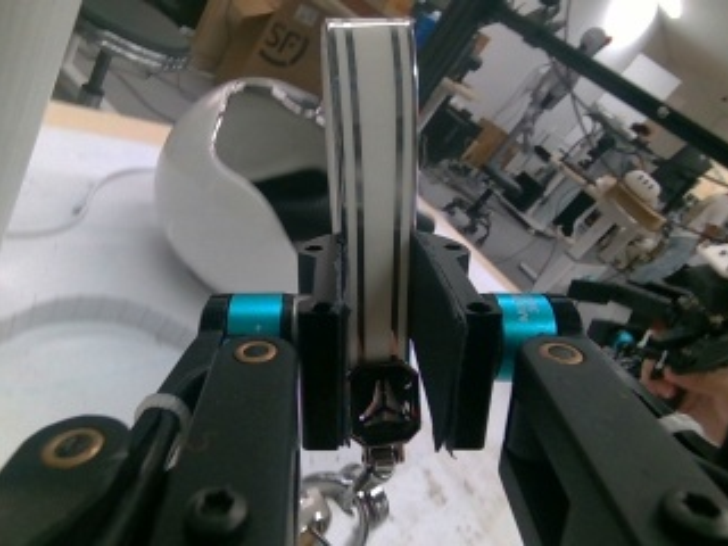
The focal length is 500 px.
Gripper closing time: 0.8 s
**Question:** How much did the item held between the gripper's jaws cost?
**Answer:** Can't tell from the photo.

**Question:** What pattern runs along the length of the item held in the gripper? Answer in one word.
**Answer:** Stripes

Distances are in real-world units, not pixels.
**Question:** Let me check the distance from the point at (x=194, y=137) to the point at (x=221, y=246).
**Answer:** 0.053m

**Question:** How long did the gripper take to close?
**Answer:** 0.8 seconds

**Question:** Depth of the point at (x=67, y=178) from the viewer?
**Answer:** 0.291m

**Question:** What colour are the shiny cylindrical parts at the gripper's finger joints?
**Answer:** The cylindrical parts are bright blue-green.

